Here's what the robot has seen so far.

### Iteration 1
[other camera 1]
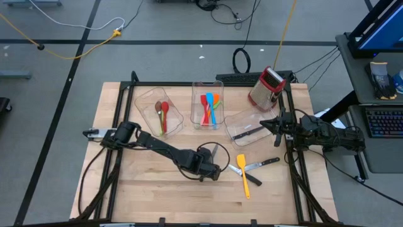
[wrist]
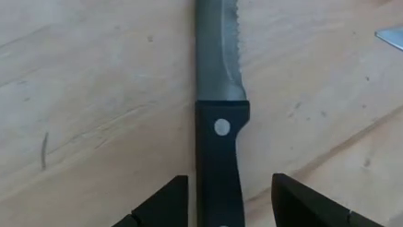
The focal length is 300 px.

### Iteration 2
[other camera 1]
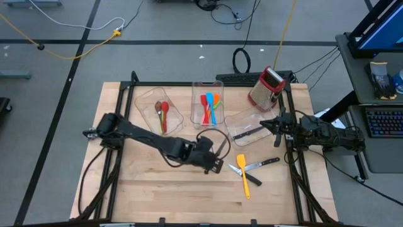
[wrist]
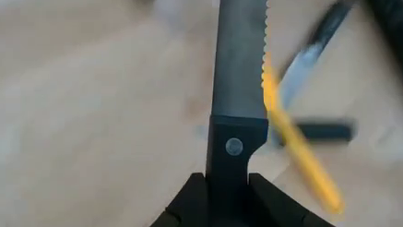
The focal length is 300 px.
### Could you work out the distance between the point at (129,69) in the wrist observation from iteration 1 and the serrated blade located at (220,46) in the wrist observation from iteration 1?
Approximately 3.5 centimeters.

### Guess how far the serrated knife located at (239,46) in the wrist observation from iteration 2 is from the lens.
Approximately 10.1 centimeters.

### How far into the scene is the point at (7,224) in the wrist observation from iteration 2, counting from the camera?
Approximately 18.6 centimeters.

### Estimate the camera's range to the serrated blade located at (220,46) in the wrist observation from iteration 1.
Approximately 11.4 centimeters.

